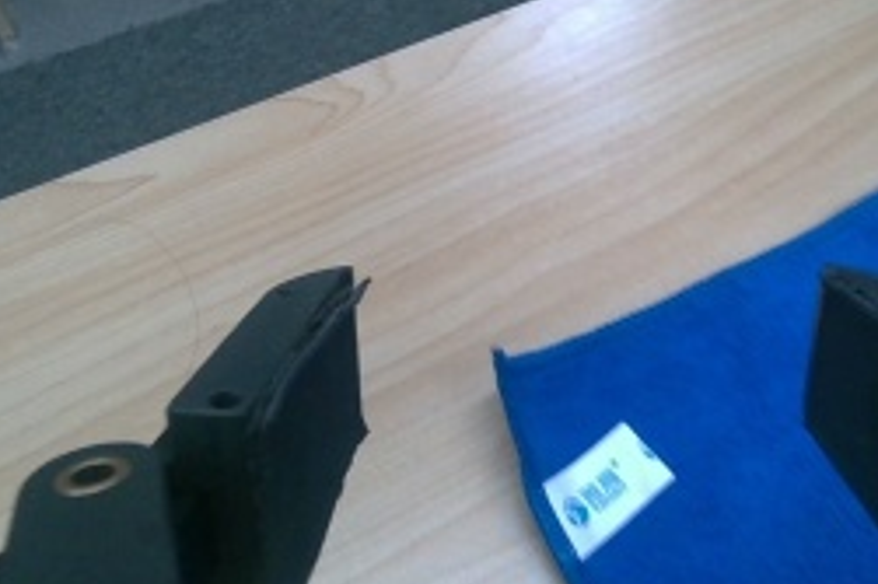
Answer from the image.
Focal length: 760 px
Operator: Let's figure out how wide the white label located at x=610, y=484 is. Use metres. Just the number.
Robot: 0.020
